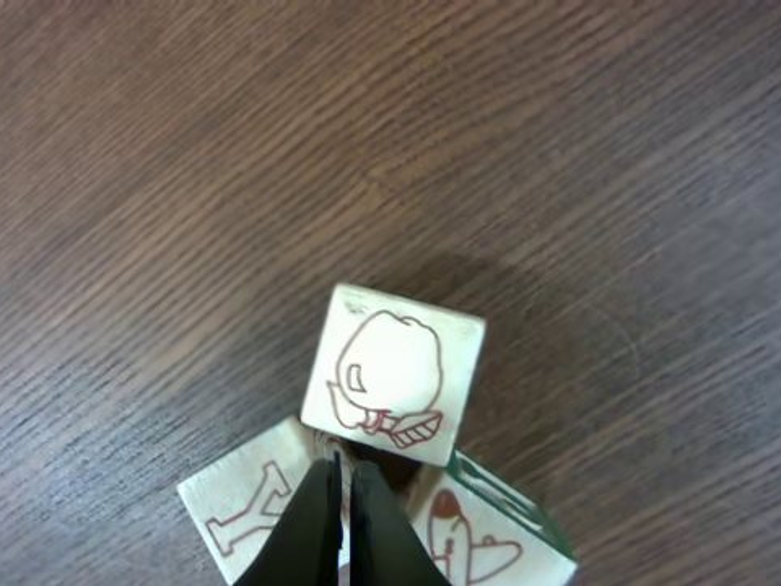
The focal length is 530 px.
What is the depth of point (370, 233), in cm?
13.4
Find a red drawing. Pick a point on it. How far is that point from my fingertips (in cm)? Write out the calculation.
Where the fingertips would meet: pixel (343, 485), depth ≈ 9.5 cm
Red drawing: pixel (254, 520), depth ≈ 10.5 cm
Forward = object depth - fingertip depth = 10.5 - 9.5 = 1.0 cm
Right of the fingertips ≈ -1.8 cm
Down from the fingertips ≈ 1.1 cm
Distance = √(forward² + right² + down²) = √(1.0² + (-1.8)² + 1.1²) = 2.3 cm
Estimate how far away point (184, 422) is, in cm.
14.0
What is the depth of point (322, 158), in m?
0.14
